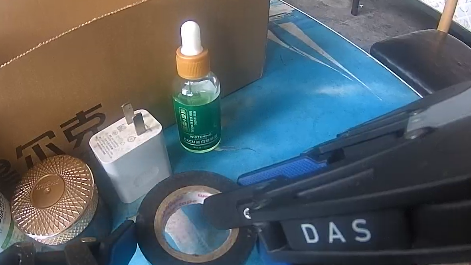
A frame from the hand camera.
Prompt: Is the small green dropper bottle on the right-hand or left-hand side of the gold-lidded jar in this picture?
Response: right

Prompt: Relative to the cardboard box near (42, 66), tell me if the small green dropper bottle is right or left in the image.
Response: right

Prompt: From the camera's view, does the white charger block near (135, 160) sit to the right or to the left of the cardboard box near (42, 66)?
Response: right

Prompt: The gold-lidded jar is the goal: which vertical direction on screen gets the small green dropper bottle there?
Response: down

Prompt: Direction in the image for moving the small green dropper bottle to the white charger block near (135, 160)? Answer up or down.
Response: down

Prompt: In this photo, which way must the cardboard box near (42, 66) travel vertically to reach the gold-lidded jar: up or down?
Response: down

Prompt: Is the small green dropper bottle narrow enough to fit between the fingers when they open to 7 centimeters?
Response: Yes

